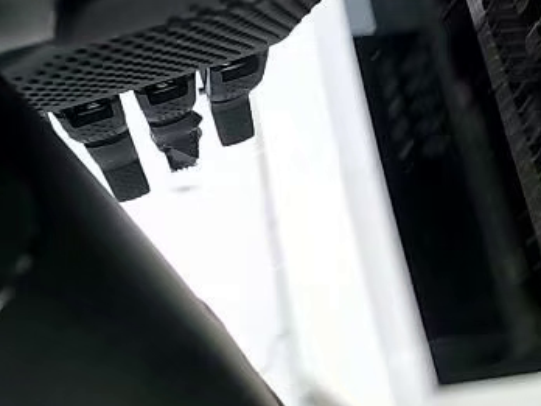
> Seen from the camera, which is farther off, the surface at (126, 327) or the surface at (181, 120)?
surface at (181, 120)
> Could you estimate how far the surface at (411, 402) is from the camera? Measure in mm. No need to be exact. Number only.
408
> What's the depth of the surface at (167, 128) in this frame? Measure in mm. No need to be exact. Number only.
149
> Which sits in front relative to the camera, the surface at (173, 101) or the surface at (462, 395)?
surface at (173, 101)
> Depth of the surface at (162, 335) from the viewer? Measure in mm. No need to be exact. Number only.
66
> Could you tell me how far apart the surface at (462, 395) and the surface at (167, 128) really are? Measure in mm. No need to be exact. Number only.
391
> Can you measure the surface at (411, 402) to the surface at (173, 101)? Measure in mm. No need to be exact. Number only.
369
